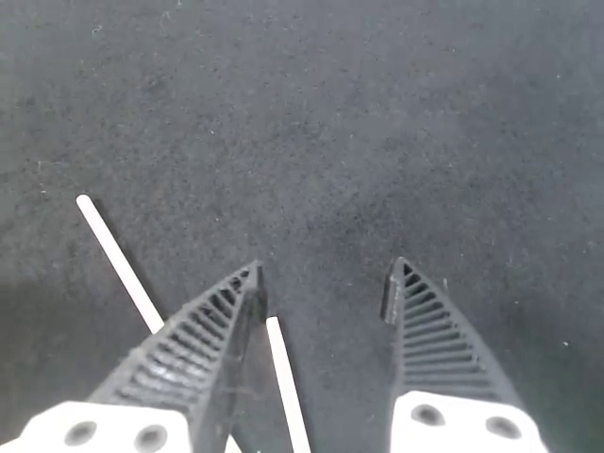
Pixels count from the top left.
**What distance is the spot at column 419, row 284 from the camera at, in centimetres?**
About 11.5 cm.

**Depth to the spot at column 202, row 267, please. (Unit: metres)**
It's 0.186 m away.

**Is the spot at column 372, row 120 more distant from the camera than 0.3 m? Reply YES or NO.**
NO

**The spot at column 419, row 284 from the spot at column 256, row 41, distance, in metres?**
roughly 0.151 m

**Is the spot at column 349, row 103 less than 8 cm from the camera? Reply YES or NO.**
NO

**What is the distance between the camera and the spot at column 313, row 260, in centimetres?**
Roughly 17.6 cm from the viewpoint.

